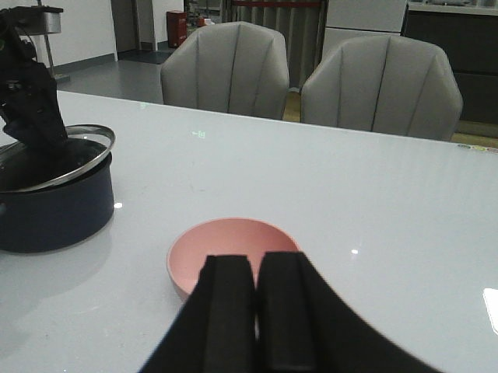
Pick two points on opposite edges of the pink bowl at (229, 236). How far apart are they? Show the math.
Real span: about 13.7 cm
Opposite edges: (168, 267), (290, 237)
Apparent span = sqrt((290 - 168)^2 + (267 - 237)^2) = 126 px
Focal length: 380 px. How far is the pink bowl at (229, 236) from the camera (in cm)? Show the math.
Distance = focal length * real span / apparent span = 380 * 13.7 / 126 = 41.3 cm
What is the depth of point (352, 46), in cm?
125.2
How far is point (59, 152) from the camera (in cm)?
46.9
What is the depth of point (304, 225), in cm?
54.1
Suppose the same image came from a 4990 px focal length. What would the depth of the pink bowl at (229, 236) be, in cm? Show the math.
Distance = focal length * real span / apparent span = 4990 * 13.7 / 126 = 542.6 cm
